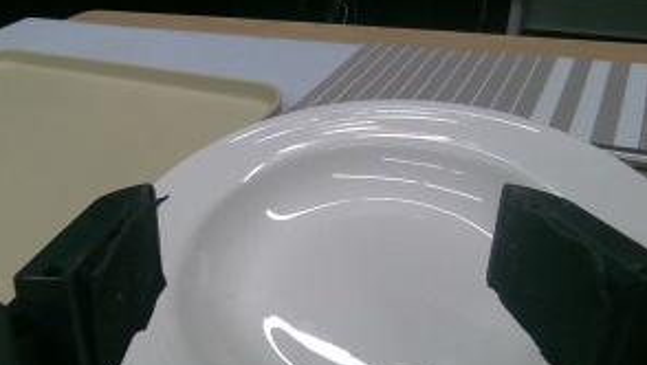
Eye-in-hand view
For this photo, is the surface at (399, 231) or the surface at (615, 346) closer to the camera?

The surface at (615, 346)

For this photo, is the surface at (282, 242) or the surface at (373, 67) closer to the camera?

The surface at (282, 242)

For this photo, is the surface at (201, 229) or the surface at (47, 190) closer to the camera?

The surface at (201, 229)

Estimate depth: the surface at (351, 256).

Roughly 21.2 centimetres

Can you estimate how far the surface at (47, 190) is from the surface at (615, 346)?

Roughly 30.0 centimetres

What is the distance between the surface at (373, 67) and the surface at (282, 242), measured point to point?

Roughly 21.2 centimetres

